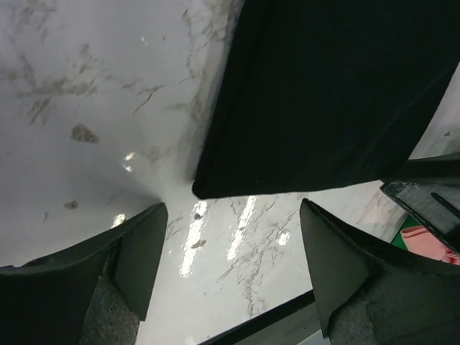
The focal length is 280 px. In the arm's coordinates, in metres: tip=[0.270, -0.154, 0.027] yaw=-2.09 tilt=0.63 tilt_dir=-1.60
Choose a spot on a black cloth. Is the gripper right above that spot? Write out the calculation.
Black cloth: at (334, 85)
Going straight down, the gripper lands at: (218, 195)
Offset right in the picture ≈ 0.077 m
Offset up in the picture ≈ 0.050 m
Picture right, in the arm's axes = (cos(yaw), sin(yaw)) = (cos(-2.09), sin(-2.09)) = (-0.496, -0.868)
Picture up, in the arm's axes = (-sin(yaw), cos(yaw)) = (0.868, -0.496)
Move = offset right · picture right + offset up · picture up = 0.077 · (-0.496, -0.868) + 0.050 · (0.868, -0.496) = (0.005, -0.092) m
New position = tip + move = (0.270, -0.154) + (0.005, -0.092) = (0.275, -0.246) m
Length of the move = √(0.005² + (-0.092)²) = 0.092 m
Lined up (within 0.02 m)? 0.092 ≥ 0.02, so no
